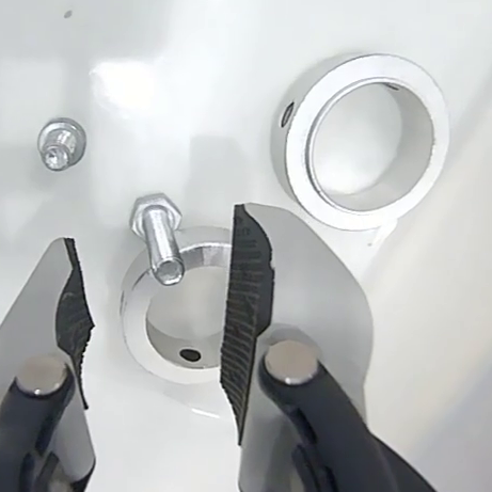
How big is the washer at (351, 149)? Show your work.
Real size ≈ 5.2 cm
Edges: (282, 181), (446, 106)
Size in the image = √((446 − 282)² + (181 − 106)²) = 180 px
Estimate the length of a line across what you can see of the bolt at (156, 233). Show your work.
Real size ≈ 2.6 cm
Edges: (154, 193), (159, 281)
Size in the image = √((159 − 154)² + (281 − 193)²) = 88 px
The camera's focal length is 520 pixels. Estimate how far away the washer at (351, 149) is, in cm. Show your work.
Distance from the camera = focal length × real size ÷ size in the image = 520 × 5.2 ÷ 180 = 15.0 cm
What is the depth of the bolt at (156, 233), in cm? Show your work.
Distance from the camera = focal length × real size ÷ size in the image = 520 × 2.6 ÷ 88 = 15.4 cm
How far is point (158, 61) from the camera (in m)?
0.137
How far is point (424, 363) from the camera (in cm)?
19.4
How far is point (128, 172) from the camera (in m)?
0.148
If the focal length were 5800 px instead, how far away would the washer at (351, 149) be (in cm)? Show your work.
Distance from the camera = focal length × real size ÷ size in the image = 5800 × 5.2 ÷ 180 = 167.6 cm
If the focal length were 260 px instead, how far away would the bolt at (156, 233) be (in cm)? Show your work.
Distance from the camera = focal length × real size ÷ size in the image = 260 × 2.6 ÷ 88 = 7.7 cm
